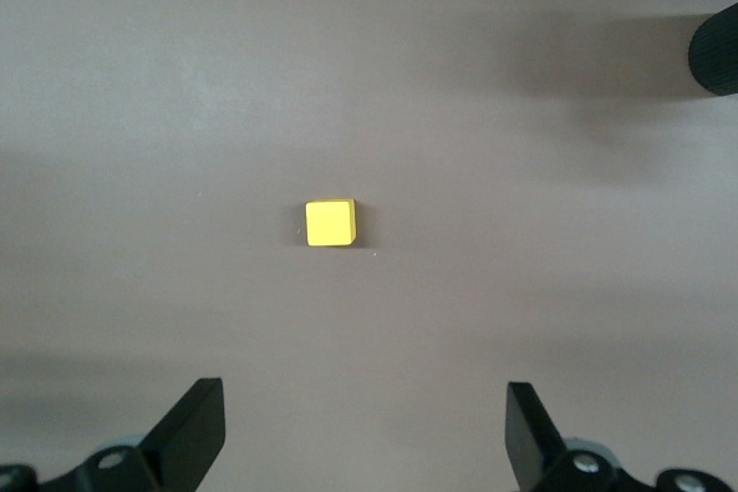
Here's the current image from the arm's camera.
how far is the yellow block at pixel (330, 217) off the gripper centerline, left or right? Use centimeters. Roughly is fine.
7cm left.
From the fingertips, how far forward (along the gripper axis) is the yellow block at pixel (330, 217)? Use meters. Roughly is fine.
0.38m.
